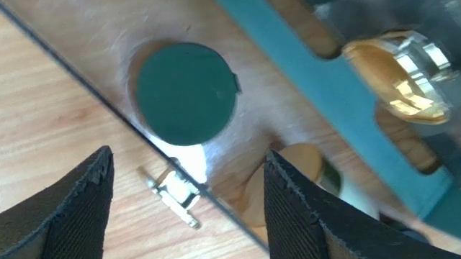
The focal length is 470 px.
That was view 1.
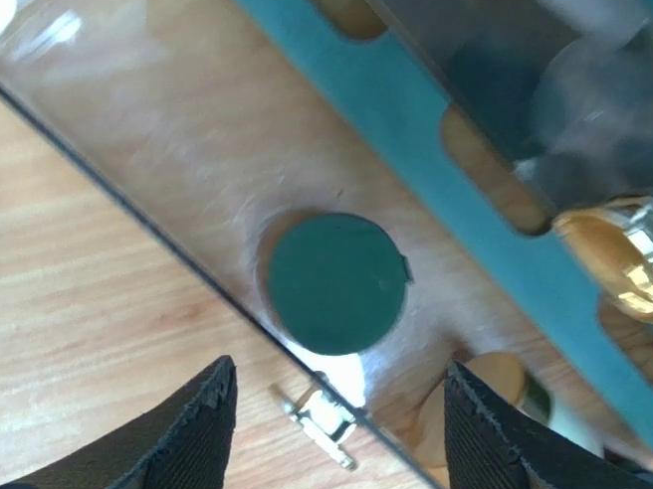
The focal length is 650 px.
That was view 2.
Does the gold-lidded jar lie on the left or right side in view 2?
right
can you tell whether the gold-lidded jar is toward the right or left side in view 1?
right
